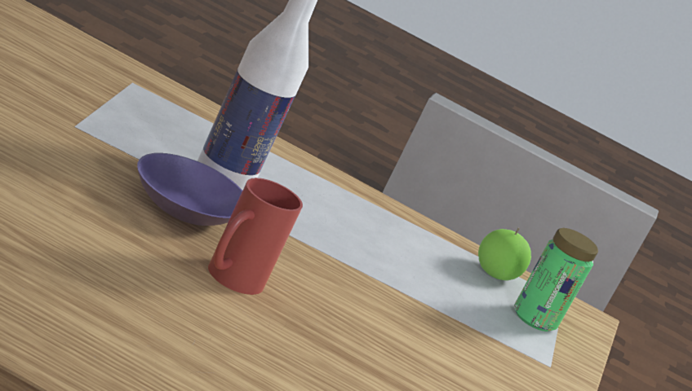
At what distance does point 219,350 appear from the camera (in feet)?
5.320

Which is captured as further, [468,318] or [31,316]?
[468,318]

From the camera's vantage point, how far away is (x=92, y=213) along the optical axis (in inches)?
69.60

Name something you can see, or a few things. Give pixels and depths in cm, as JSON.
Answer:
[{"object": "mug", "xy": [255, 236], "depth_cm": 172.4}]

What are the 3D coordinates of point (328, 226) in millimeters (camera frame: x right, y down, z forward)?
(-22, 38, 2012)

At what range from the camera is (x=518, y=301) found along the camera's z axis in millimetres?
2013

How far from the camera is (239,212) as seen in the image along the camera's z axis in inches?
68.13

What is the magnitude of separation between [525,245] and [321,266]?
1.025 ft

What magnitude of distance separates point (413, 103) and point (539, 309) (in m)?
3.814

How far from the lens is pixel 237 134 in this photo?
1.911m

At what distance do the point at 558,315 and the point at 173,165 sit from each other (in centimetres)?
51.2

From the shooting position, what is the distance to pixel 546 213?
4.651 m

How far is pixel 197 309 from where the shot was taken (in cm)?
167.9

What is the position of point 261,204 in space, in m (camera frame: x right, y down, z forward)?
(-0.090, 0.009, 1.711)

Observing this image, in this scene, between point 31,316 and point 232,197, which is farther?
point 232,197

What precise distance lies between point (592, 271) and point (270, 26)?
9.574 ft

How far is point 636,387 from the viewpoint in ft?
14.484

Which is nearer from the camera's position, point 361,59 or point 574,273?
point 574,273
